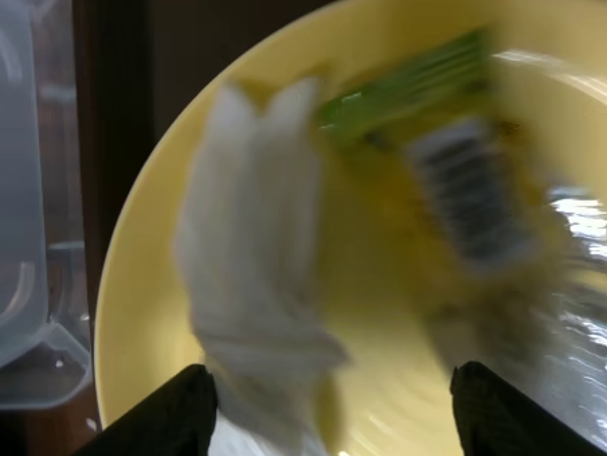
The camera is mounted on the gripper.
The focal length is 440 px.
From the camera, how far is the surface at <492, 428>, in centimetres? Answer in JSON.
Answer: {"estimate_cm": 7.1}
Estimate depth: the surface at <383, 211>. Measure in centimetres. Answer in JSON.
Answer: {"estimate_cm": 11.0}
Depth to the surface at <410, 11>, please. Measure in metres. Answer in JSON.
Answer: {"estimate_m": 0.096}
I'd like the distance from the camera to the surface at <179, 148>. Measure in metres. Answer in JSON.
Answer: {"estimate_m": 0.105}
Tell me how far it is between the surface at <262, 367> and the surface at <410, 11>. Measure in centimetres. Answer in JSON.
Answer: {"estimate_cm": 8.9}
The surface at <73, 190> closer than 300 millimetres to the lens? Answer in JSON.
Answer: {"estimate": true}
